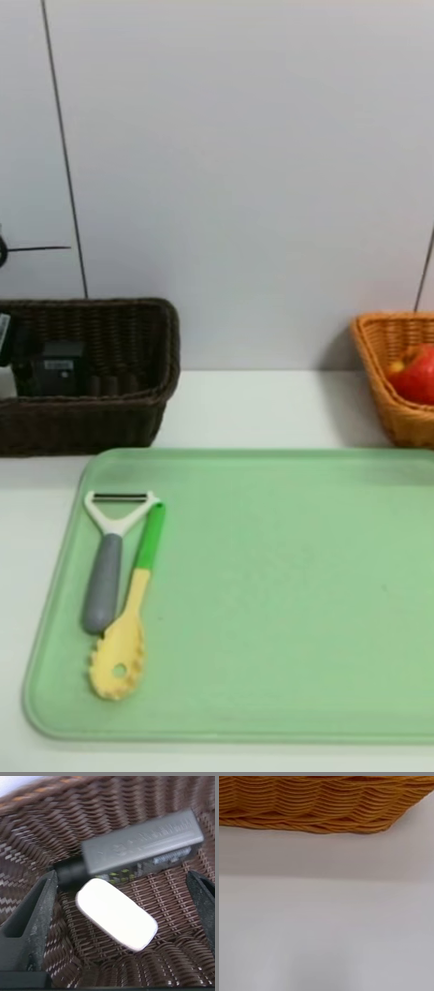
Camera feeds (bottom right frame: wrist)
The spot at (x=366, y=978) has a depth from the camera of 27 centimetres.
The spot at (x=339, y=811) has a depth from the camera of 31 centimetres.
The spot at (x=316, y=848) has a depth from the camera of 33 centimetres.
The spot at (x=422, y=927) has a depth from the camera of 30 centimetres.
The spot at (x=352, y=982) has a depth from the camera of 27 centimetres.
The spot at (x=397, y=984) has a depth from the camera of 27 centimetres.
